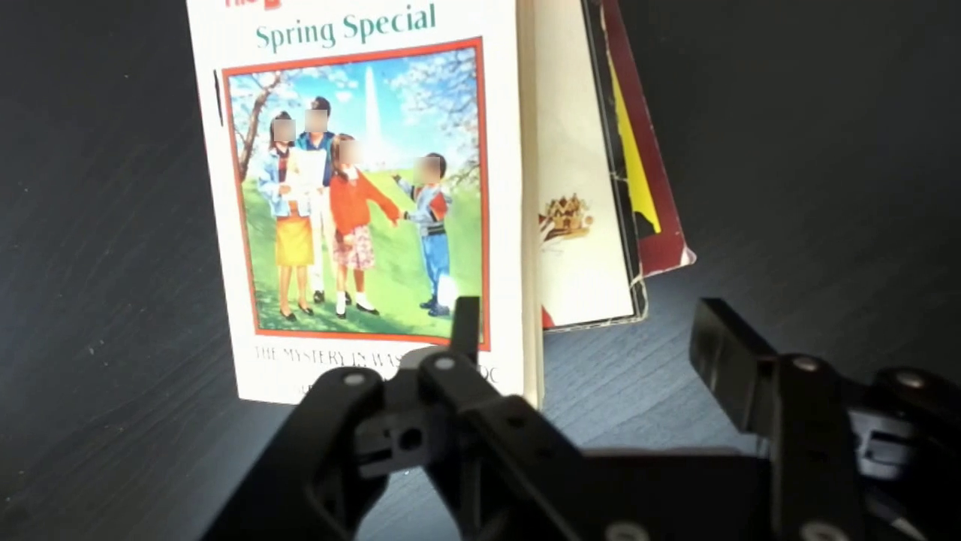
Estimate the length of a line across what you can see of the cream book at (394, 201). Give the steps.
Physical size ~ 14.8 cm
Opposite edges: (214, 205), (538, 199)
Size in pixels = sqrt((538 - 214)**2 + (205 - 199)**2) = 324 px
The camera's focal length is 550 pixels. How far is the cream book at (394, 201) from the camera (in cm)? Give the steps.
Depth = focal length * physical size / size in pixels = 550 * 14.8 / 324 = 25.1 cm
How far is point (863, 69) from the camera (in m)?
0.23
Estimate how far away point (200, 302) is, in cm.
26.9
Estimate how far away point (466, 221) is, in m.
0.23
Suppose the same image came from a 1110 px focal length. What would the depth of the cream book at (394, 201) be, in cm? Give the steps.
Depth = focal length * physical size / size in pixels = 1110 * 14.8 / 324 = 50.7 cm
